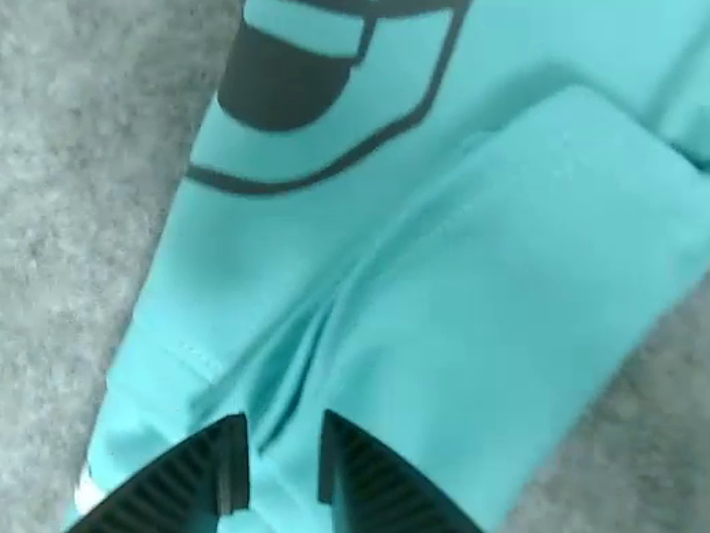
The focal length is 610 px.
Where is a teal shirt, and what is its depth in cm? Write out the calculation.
Pixel: (466, 269)
Endpoints: (174, 202), (619, 365)
Span in pixels = √((619 − 174)² + (365 − 202)²) = 474 px
Actual span ≈ 11.9 cm
Depth = focal length × actual span ÷ span in pixels = 610 × 11.9 ÷ 474 = 15.3 cm
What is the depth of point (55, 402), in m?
0.189
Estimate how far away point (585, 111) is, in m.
0.149
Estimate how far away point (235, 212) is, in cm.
15.4
